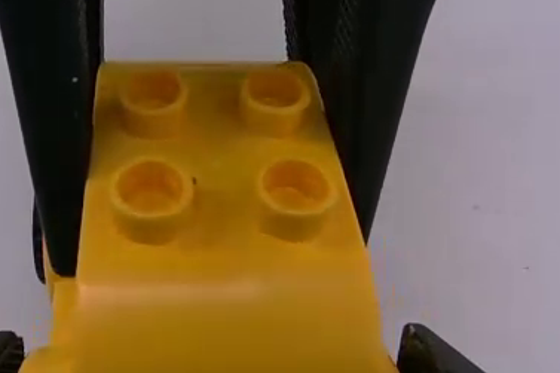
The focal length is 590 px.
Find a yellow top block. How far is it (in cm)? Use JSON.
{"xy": [226, 326], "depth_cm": 6.1}
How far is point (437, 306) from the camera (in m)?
0.12
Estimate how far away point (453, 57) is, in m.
0.19
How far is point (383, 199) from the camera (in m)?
0.14
